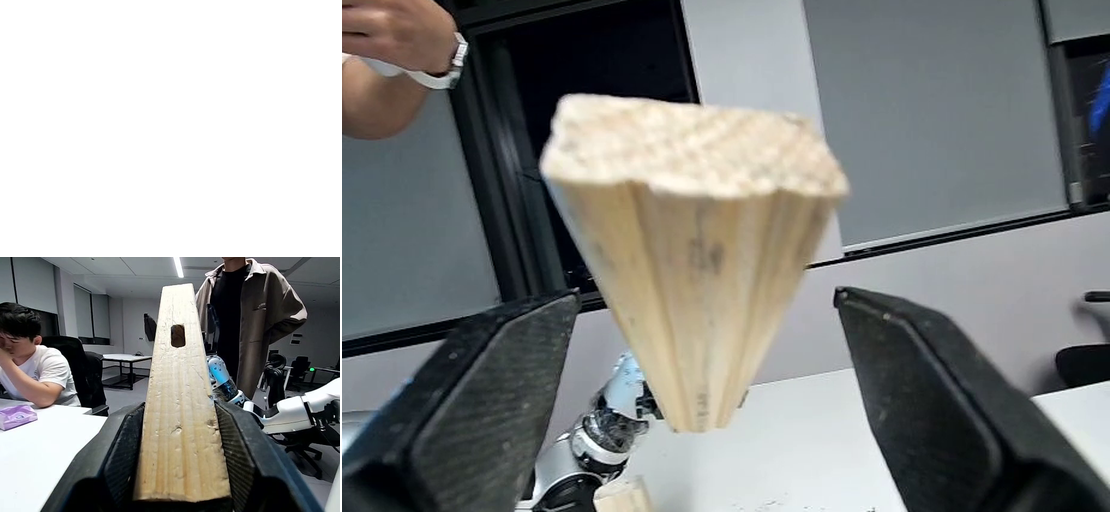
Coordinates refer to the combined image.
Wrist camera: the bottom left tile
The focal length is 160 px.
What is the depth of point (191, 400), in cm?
8.7
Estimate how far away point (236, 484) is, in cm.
5.9
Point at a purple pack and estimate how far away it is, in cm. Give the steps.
Position in the image: (15, 417)
Edge pixels: (14, 405), (19, 426)
Apparent size = √((19 - 14)² + (426 - 405)²) = 22 px
Physical size ≈ 9.0 cm
Distance from the camera = focal length · physical size / apparent size = 160 · 9.0 / 22 = 65.5 cm
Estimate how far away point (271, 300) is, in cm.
79.6
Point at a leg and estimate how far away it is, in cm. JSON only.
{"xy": [178, 364], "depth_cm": 10.3}
